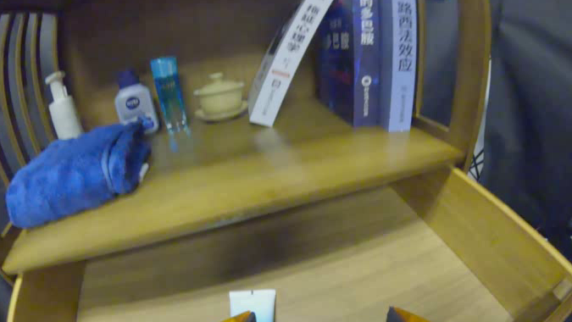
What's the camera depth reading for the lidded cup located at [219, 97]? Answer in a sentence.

It's about 405mm away.

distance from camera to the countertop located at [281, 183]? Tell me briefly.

Looks like 248mm.

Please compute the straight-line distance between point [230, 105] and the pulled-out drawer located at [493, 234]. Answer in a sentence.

I get 401mm.

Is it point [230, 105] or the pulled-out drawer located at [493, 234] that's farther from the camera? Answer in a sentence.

It's point [230, 105].

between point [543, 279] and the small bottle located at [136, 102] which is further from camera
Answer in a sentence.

The small bottle located at [136, 102] is the more distant one.

